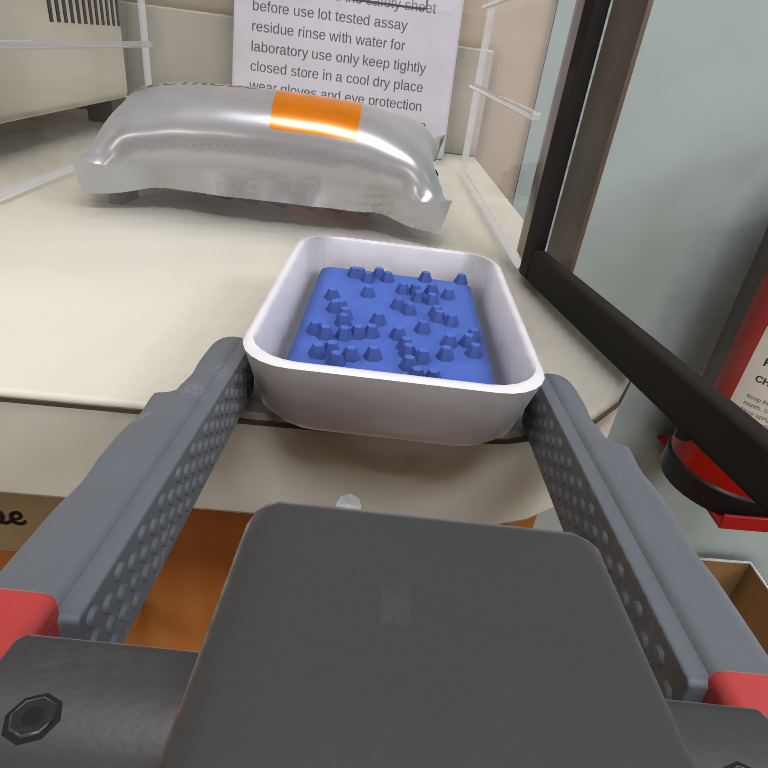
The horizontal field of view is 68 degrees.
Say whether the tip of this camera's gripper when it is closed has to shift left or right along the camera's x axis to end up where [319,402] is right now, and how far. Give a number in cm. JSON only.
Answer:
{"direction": "left", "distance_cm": 1.9}

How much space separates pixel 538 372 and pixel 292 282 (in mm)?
92

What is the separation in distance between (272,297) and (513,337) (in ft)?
0.244

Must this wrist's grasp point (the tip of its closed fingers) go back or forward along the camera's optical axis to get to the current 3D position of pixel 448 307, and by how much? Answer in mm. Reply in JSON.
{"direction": "forward", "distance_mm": 35}

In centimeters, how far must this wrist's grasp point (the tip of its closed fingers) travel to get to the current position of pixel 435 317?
3.4

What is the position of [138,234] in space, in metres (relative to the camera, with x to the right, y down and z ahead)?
(-0.121, -0.074, 0.280)

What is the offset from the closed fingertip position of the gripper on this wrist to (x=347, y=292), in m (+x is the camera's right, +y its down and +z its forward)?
(-0.015, -0.032, 0.036)

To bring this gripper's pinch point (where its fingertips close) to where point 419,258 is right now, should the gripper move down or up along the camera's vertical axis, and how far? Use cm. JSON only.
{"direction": "up", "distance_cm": 5.0}

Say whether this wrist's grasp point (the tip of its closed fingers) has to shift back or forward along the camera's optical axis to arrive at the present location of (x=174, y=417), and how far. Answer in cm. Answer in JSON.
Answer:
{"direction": "back", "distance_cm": 4.9}

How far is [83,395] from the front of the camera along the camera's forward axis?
160mm

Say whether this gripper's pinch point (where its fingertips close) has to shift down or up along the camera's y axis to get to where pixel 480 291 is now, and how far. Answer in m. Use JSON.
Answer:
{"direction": "up", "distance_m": 0.036}

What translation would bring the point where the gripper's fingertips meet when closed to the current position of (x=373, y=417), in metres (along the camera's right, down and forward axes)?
(-0.005, 0.009, -0.021)

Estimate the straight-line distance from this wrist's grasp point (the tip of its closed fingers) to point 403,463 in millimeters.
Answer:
25

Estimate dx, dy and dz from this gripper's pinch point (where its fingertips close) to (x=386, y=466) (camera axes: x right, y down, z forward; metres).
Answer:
(-0.001, 0.026, 0.003)

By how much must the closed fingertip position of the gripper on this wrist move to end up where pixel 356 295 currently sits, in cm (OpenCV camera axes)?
(-1.2, -3.1, 3.5)

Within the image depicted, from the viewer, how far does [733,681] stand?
0.075 m

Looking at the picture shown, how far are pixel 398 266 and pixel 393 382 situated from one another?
10.6cm

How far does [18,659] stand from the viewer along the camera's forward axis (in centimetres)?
5.7

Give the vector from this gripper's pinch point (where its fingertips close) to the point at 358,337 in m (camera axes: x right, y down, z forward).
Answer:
(-0.010, -0.013, 0.005)

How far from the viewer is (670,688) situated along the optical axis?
0.263 ft
